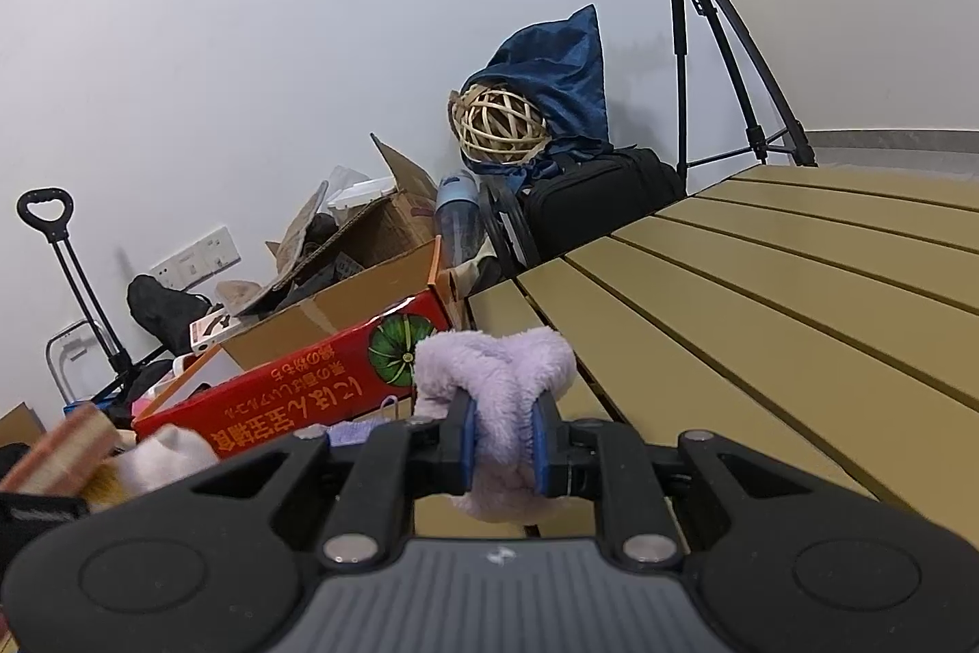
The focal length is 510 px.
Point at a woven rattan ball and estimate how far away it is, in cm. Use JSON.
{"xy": [497, 124], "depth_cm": 92.8}
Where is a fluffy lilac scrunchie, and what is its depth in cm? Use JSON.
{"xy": [494, 372], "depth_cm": 12.5}
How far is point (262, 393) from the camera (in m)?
0.360
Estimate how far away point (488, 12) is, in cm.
103.2
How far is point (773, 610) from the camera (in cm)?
4.0
